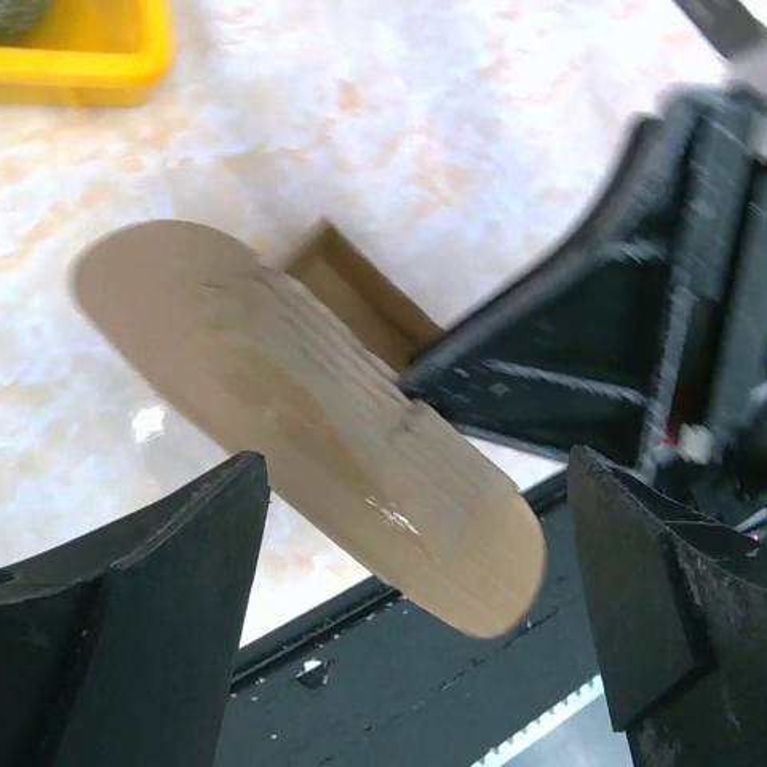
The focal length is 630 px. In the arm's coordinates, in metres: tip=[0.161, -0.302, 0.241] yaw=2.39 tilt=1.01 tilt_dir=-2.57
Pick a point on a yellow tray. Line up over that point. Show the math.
Yellow tray: pixel (53, 67)
Where the gripper would land: (364, 460)
Offset right in the picture: about -0.114 m
Offset up in the picture: about 0.173 m
Picture right, in the arm's axes = (cos(yaw), sin(yaw)) = (cos(2.39), sin(2.39)) = (-0.731, 0.683)
Picture up, in the arm's axes = (-sin(yaw), cos(yaw)) = (-0.683, -0.731)
Move = offset right * picture right + offset up * picture up = -0.114 * (-0.731, 0.683) + 0.173 * (-0.683, -0.731) = (-0.035, -0.204) m
Goal = tip + move = (0.161, -0.302) + (-0.035, -0.204) = (0.126, -0.506) m
Distance to move = sqrt((-0.035)^2 + (-0.204)^2) = 0.207 m
Lined up to begin with (within 0.02 m)? 0.207 >= 0.02, so no
